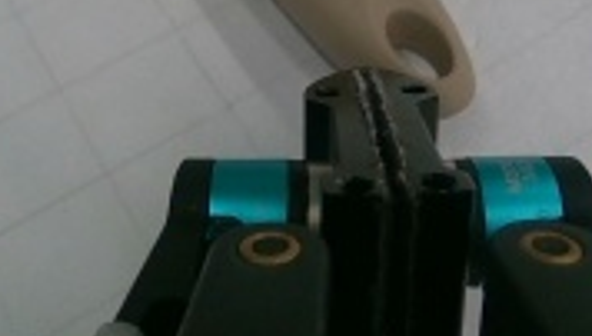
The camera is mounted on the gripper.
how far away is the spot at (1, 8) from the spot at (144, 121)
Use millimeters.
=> 39 mm
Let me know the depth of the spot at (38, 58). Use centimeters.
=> 13.2 cm
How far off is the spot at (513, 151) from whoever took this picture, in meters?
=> 0.124 m
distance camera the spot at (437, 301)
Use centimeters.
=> 7.7 cm
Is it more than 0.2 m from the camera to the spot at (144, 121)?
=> no
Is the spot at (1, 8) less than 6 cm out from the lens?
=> no
